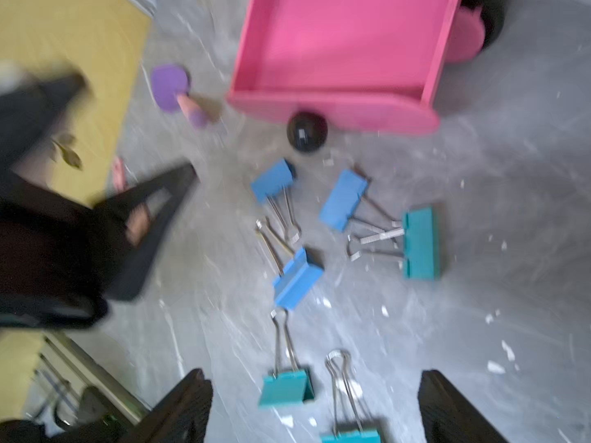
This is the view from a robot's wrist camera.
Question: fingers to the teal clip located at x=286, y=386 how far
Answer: It measures 178 mm.

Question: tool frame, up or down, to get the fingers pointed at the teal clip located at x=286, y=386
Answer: You'd move down.

